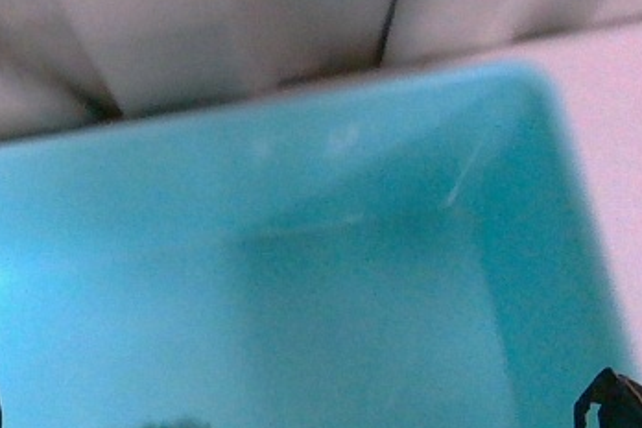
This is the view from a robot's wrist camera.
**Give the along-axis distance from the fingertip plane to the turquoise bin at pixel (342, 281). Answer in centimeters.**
17.9

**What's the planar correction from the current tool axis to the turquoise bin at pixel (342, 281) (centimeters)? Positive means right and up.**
[4.4, -10.5]

